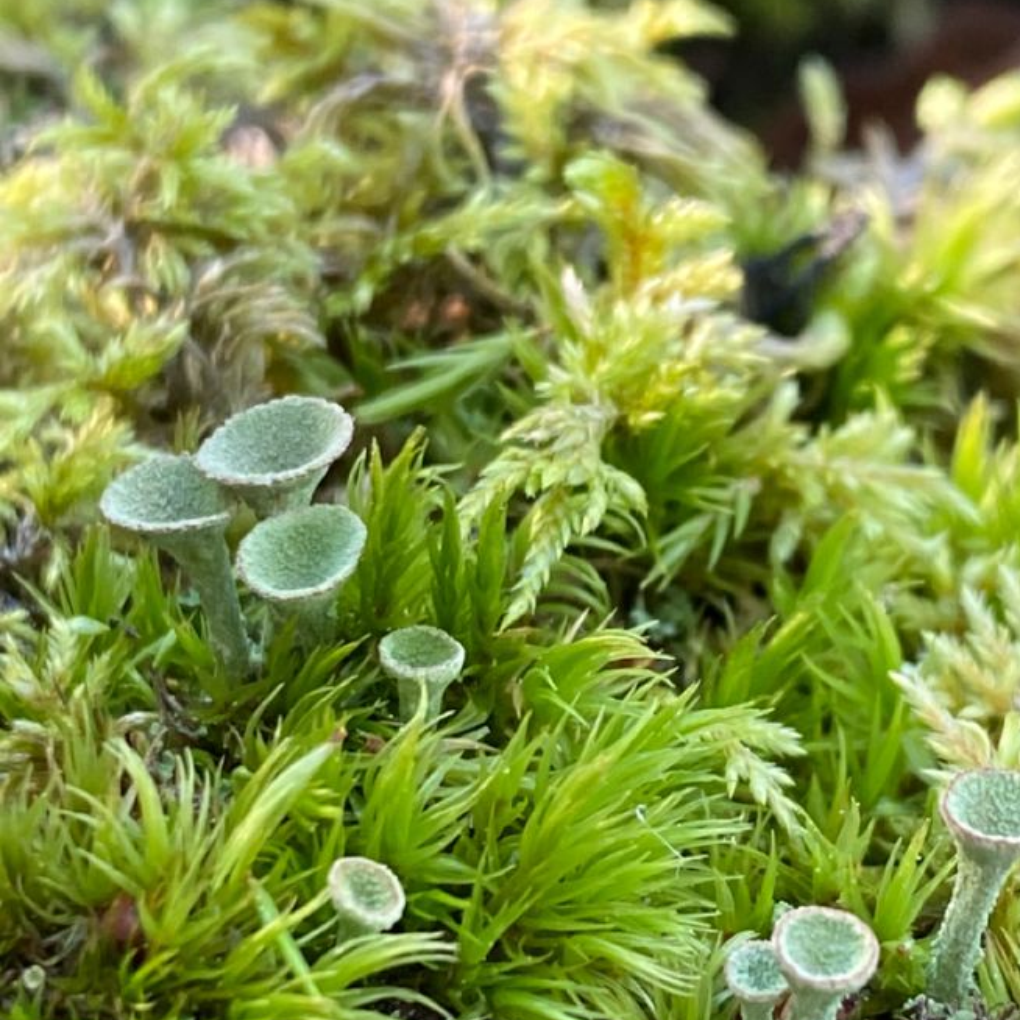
Q1. If you measured straight from the point at (x=986, y=490) to the lichen cup rim seen at (x=272, y=415) with a ruler, what would you get? Roughly is fine.
A1. 5 centimetres

Q2. Am I right that the point at (x=986, y=490) is closer to the camera than the small lichen cup seen at (x=983, y=864), or not? Answer yes or no.
A2. no

Q3. Range to the lichen cup rim seen at (x=272, y=415)? Roughly is fine.
A3. 12 centimetres

Q4. If I'm looking through this camera, how far away is the point at (x=616, y=874)? Roughly is fine.
A4. 11 centimetres

Q5. What is the true 3D distance from the small lichen cup seen at (x=983, y=864) to the point at (x=616, y=874)? Roughly is fine.
A5. 2 centimetres

Q6. Camera distance of the point at (x=947, y=988)? Roughly is fine.
A6. 11 centimetres

